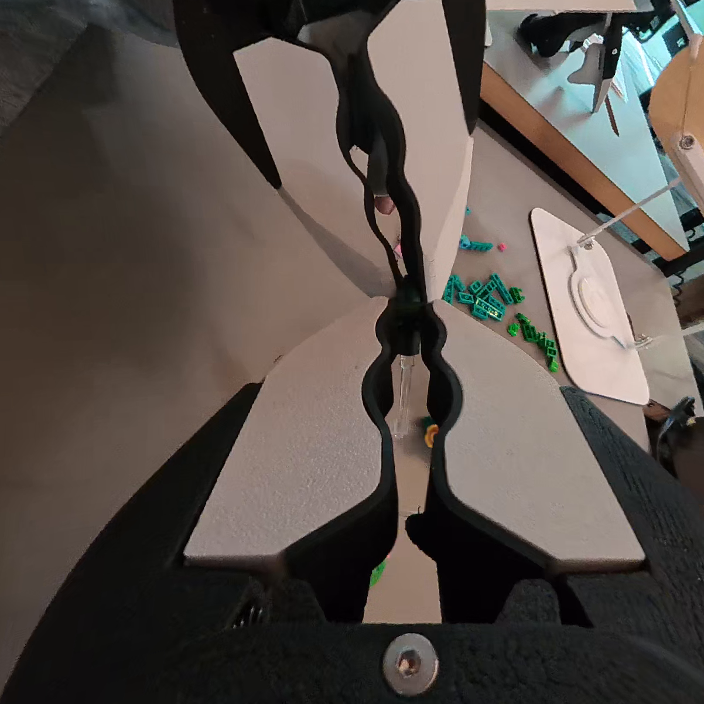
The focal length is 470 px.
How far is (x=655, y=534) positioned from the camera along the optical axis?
0.205 ft

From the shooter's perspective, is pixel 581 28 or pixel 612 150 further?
pixel 612 150

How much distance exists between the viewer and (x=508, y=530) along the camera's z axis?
0.066 metres

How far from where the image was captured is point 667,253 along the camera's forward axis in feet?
2.204

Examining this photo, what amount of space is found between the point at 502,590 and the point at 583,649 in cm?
2.0

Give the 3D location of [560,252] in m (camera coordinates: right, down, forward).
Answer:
(0.243, -0.115, 0.511)

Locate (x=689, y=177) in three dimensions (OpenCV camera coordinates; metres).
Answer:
(0.310, -0.159, 0.386)

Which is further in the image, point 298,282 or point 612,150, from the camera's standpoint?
point 612,150

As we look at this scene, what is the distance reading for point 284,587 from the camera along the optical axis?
0.063m

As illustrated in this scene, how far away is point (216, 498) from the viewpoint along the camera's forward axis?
0.251ft

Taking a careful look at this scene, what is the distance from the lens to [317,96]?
140mm

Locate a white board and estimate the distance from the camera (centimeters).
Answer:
(588, 304), 48.9 centimeters

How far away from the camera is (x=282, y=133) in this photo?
14.2cm

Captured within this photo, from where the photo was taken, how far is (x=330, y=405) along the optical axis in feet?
0.302

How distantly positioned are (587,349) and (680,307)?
2691 millimetres

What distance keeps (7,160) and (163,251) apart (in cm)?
7.3

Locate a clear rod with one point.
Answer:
(403, 395)

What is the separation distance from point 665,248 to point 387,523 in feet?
2.554

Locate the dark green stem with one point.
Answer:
(407, 302)
